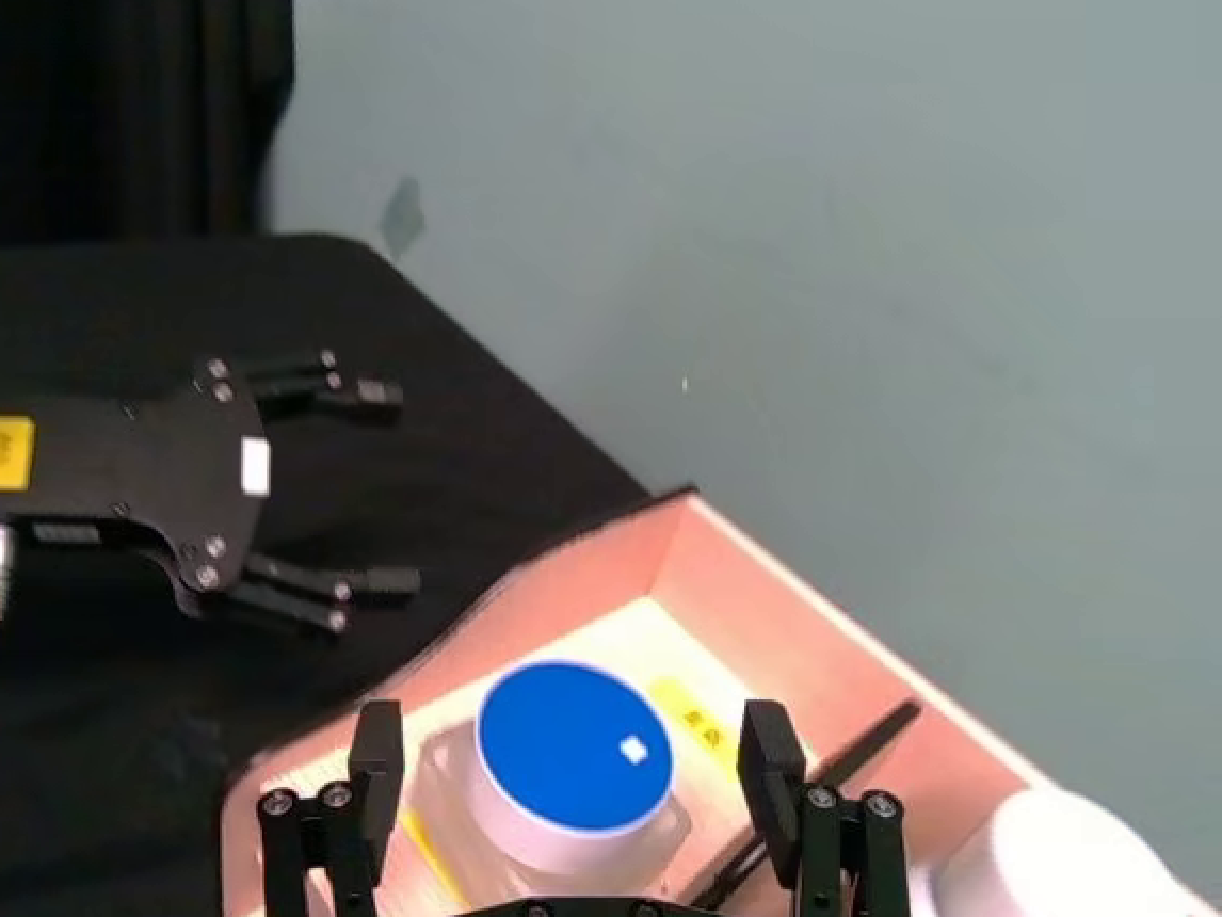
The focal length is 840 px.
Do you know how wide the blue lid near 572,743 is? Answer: 5.1 centimeters
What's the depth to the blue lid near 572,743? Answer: 21.7 centimeters
